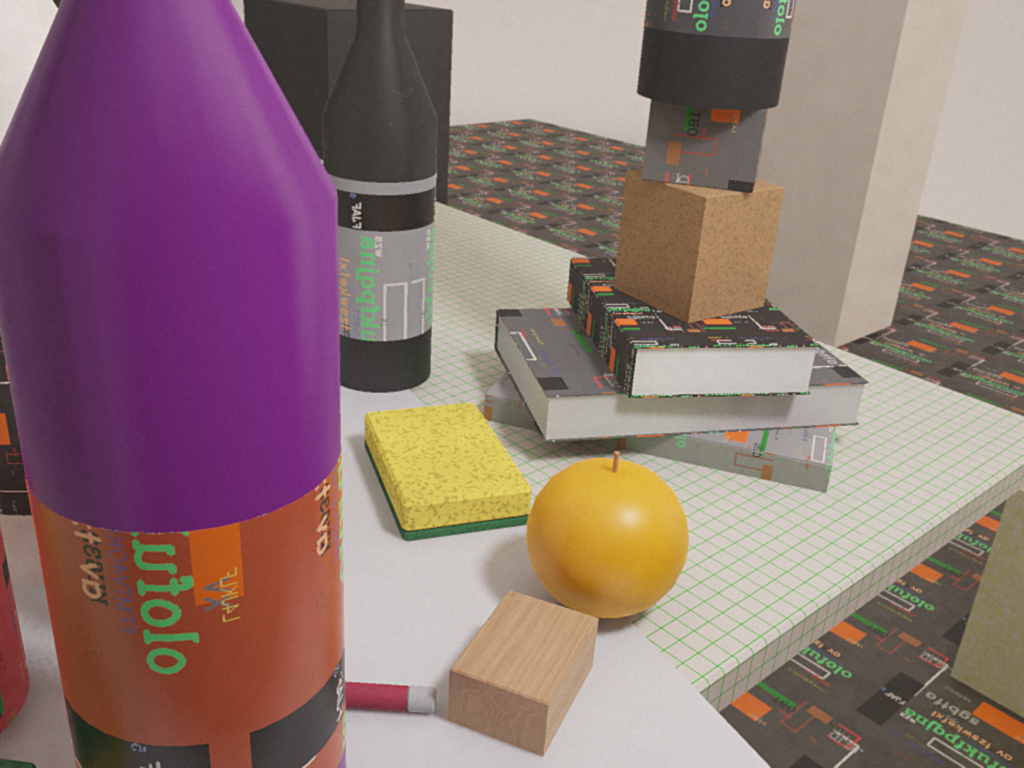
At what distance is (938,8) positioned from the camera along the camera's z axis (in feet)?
8.98

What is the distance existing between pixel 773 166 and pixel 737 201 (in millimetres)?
2609

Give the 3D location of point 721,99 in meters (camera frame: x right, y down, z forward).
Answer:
(0.122, -0.166, 0.563)

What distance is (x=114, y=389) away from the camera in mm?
229

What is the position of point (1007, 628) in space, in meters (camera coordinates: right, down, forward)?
(0.808, 0.398, 1.572)

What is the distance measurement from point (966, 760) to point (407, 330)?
1296 millimetres

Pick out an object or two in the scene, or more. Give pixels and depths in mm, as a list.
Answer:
- book (685, 349): 582 mm

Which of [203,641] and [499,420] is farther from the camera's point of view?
[499,420]

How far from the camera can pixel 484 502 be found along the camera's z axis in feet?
1.72

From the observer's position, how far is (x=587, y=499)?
17.37 inches

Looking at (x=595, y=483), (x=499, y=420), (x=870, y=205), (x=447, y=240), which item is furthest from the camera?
(x=870, y=205)

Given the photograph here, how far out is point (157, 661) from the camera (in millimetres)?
263

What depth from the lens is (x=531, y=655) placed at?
1.314 feet

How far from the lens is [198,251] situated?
0.719ft

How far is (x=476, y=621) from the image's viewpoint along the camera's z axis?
0.46 metres

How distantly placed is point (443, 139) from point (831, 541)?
218.6 cm

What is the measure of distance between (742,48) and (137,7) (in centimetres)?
41.3

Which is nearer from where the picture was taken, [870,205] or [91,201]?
[91,201]
